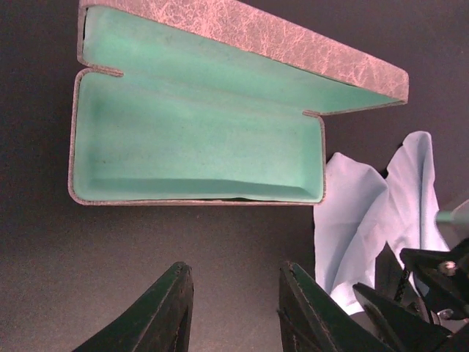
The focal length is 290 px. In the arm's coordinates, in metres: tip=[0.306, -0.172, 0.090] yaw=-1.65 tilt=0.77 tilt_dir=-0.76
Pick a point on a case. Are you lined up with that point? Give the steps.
Case: pixel (204, 95)
Where the gripper would land, going straight down: (164, 251)
Error right in the image: about 0.018 m
Error up in the image: about 0.093 m
Image right, in the arm's axes = (cos(yaw), sin(yaw)) = (cos(-1.65), sin(-1.65)) = (-0.079, -0.997)
Image up, in the arm's axes = (-sin(yaw), cos(yaw)) = (0.997, -0.079)
Move = error right * image right + error up * image up = 0.018 * (-0.079, -0.997) + 0.093 * (0.997, -0.079) = (0.091, -0.025) m
Target = tip + move = (0.306, -0.172) + (0.091, -0.025) = (0.397, -0.197) m
Length of the move = sqrt(0.091^2 + (-0.025)^2) = 0.094 m
Lined up (within 0.02 m)? 0.094 >= 0.02, so no
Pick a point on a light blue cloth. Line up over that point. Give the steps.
Light blue cloth: pixel (368, 210)
Where the gripper would land, going straight down: (164, 251)
Error right in the image: about 0.164 m
Error up in the image: about 0.025 m
Image right, in the arm's axes = (cos(yaw), sin(yaw)) = (cos(-1.65), sin(-1.65)) = (-0.079, -0.997)
Image up, in the arm's axes = (-sin(yaw), cos(yaw)) = (0.997, -0.079)
Move = error right * image right + error up * image up = 0.164 * (-0.079, -0.997) + 0.025 * (0.997, -0.079) = (0.012, -0.165) m
Target = tip + move = (0.306, -0.172) + (0.012, -0.165) = (0.318, -0.337) m
Length of the move = sqrt(0.012^2 + (-0.165)^2) = 0.165 m
Already lined up (within 0.02 m)? 0.165 >= 0.02, so no
